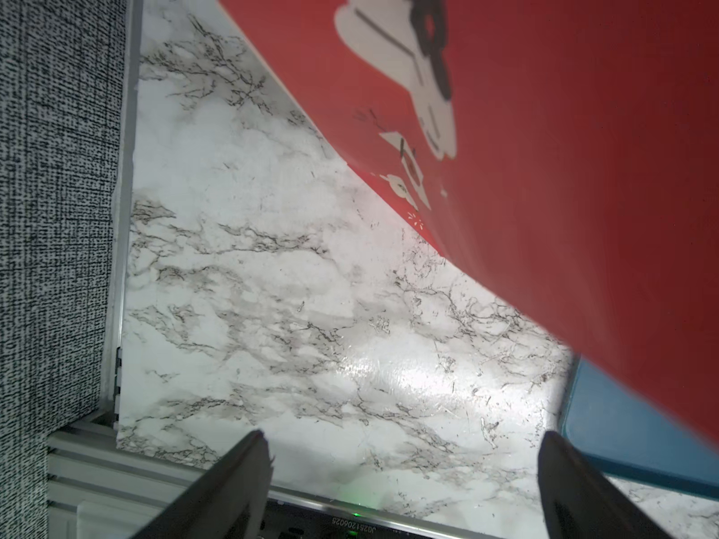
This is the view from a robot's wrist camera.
> Guess how far the spot at pixel (x=314, y=215) is from the lens.
264 millimeters
> Guess how far the spot at pixel (x=270, y=279) is from the lens.
277 millimeters
> Guess how far the spot at pixel (x=570, y=483) is from the lens.
68 millimeters
> Guess how far the spot at pixel (x=275, y=294) is from the lens.
278 millimeters
> Guess how far the spot at pixel (x=170, y=341) is from the lens.
300 millimeters
> Guess how far the spot at pixel (x=598, y=388) is from the lens.
238 millimeters
> what is distance of the spot at pixel (x=524, y=507) to the camera
266 millimeters
